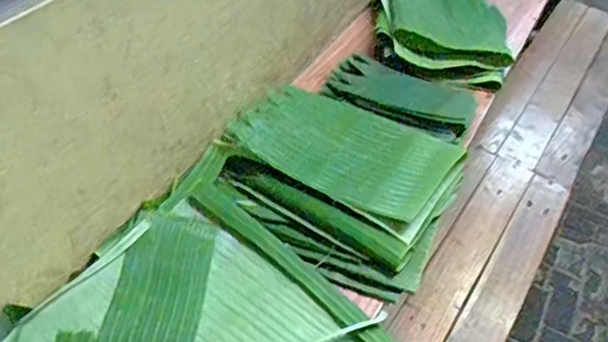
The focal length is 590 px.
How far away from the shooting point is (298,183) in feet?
2.53

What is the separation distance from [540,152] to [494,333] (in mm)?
536

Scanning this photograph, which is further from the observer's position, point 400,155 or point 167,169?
point 400,155

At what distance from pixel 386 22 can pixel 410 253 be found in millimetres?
494

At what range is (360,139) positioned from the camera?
842 millimetres

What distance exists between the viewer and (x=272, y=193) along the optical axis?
0.77 metres

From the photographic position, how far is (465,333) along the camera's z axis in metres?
1.05

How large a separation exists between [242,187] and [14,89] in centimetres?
33.3

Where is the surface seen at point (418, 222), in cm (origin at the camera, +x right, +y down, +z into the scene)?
(14.3, 6.4, 74.1)

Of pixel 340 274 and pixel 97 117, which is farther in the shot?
pixel 340 274

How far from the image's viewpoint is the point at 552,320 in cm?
160.1

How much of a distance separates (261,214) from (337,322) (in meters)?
0.17

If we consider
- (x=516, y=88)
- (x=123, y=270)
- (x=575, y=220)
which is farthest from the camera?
(x=575, y=220)

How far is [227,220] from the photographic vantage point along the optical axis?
2.396 ft

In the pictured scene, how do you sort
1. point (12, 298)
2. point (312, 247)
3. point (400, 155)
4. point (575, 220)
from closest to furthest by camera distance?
point (12, 298)
point (312, 247)
point (400, 155)
point (575, 220)

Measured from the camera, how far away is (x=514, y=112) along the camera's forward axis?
150.2 cm

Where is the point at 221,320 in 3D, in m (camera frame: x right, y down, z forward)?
(-0.089, 0.161, 0.638)

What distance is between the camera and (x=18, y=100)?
50.1cm

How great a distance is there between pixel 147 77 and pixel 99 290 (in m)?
0.23

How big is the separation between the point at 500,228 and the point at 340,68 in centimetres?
50.9

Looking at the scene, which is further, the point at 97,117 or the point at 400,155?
the point at 400,155

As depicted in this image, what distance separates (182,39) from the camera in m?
0.69

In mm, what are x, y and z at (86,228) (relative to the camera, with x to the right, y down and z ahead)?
(-237, 63, 644)
